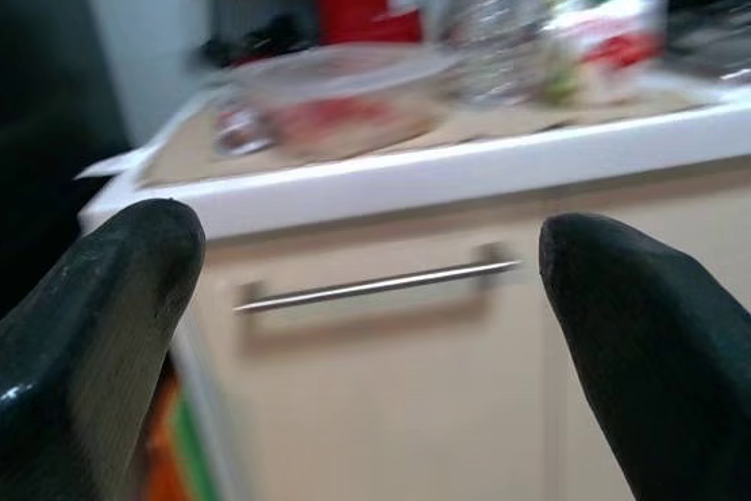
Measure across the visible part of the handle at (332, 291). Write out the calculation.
True size ≈ 21.1 cm
Endpoints: (234, 311), (505, 257)
Apparent size = √((505 − 234)² + (311 − 257)²) = 276 px
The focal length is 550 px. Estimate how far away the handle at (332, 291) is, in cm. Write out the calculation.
Distance from the camera = focal length × true size ÷ apparent size = 550 × 21.1 ÷ 276 = 42.0 cm
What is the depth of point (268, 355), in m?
0.44
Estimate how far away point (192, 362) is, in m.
0.44
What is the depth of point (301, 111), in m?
0.39
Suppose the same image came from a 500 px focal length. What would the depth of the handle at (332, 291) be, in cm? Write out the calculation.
Distance from the camera = focal length × true size ÷ apparent size = 500 × 21.1 ÷ 276 = 38.2 cm
